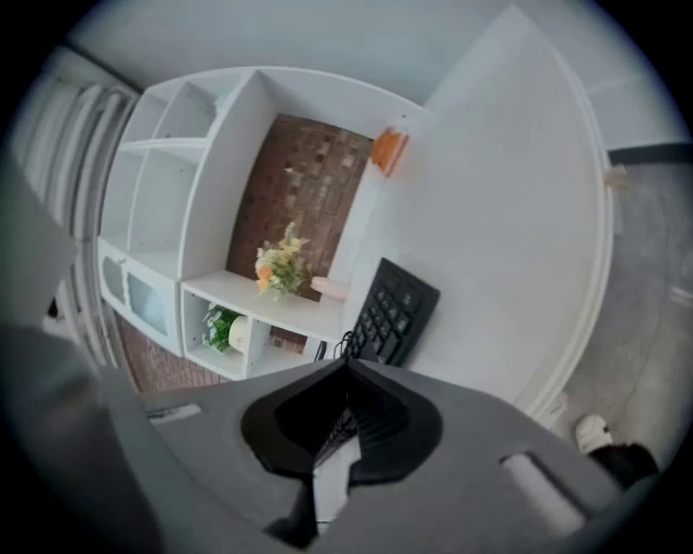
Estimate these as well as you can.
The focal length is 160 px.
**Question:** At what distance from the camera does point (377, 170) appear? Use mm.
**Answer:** 538 mm.

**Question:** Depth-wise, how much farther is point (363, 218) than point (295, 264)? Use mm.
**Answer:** 122 mm.

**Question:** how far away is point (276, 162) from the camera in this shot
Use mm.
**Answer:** 591 mm.

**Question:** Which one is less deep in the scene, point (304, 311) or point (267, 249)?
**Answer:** Point (267, 249).

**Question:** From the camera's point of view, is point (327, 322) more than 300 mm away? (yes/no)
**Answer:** Yes.

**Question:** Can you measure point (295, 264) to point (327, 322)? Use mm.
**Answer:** 204 mm.

